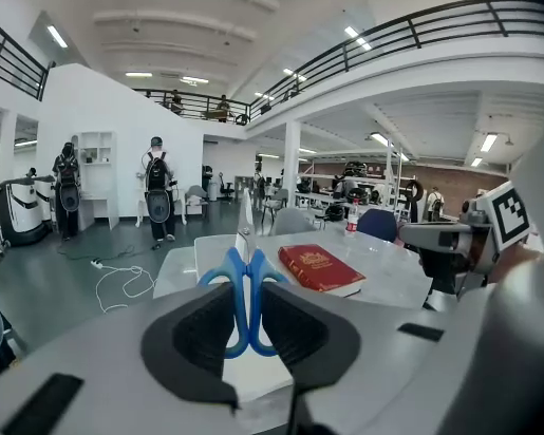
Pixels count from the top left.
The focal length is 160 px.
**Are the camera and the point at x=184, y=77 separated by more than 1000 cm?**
nope

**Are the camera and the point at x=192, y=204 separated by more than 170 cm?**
yep

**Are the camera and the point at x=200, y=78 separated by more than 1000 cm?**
nope

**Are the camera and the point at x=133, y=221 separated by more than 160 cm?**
yep

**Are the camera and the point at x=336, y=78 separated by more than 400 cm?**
nope

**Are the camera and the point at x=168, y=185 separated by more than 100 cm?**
yep

